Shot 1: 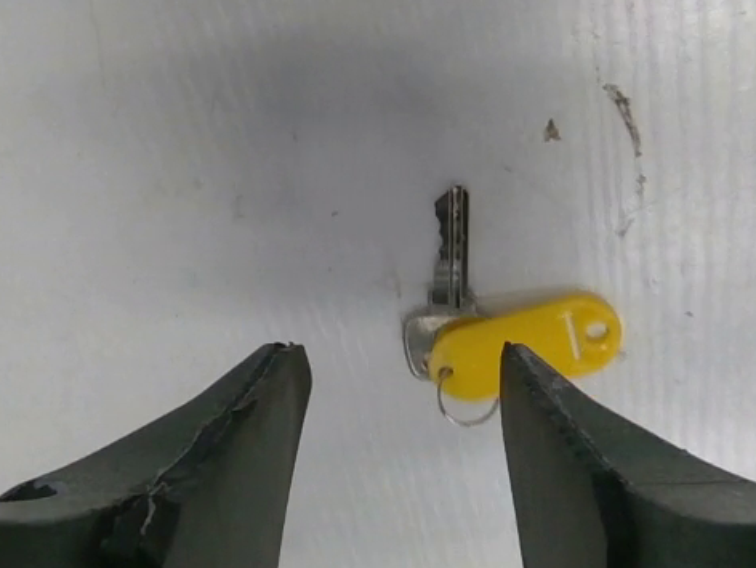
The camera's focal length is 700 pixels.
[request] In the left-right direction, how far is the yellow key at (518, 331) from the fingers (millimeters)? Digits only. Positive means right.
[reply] +28
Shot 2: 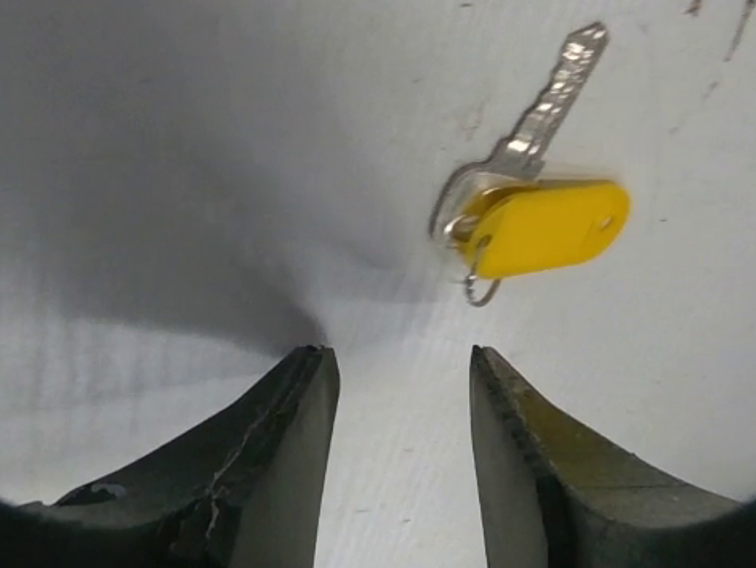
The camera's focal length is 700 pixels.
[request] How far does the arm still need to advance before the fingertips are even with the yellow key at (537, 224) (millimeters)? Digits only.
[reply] 16
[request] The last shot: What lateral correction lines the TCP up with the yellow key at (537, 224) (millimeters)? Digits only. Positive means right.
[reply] +28
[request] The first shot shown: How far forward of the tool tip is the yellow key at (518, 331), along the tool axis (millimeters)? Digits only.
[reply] 12
